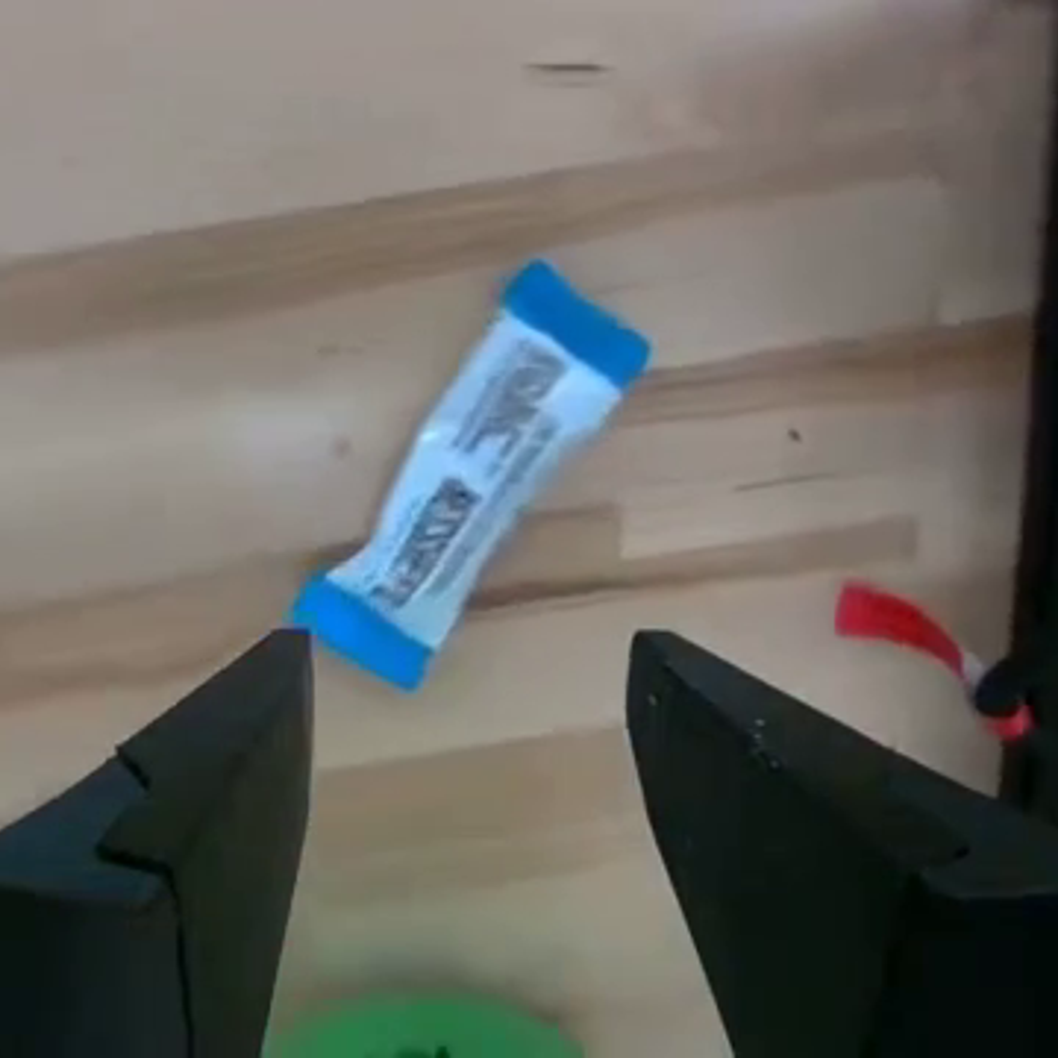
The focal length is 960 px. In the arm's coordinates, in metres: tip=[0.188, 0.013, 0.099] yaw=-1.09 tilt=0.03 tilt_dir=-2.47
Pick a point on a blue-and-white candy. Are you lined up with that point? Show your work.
Blue-and-white candy: pixel (471, 506)
Going straight down, the gripper lands at: (454, 431)
Offset right in the image: about 0.004 m
Offset up in the image: about -0.017 m
Image right, in the arm's axes = (cos(yaw), sin(yaw)) = (cos(-1.09), sin(-1.09)) = (0.462, -0.887)
Image up, in the arm's axes = (-sin(yaw), cos(yaw)) = (0.887, 0.462)
Move = offset right * image right + offset up * image up = 0.004 * (0.462, -0.887) + (-0.017) * (0.887, 0.462) = (-0.013, -0.011) m
Target = tip + move = (0.188, 0.013) + (-0.013, -0.011) = (0.175, 0.002) m
Length of the move = sqrt((-0.013)^2 + (-0.011)^2) = 0.017 m
Lined up (within 0.02 m)? 0.017 < 0.02, so yes
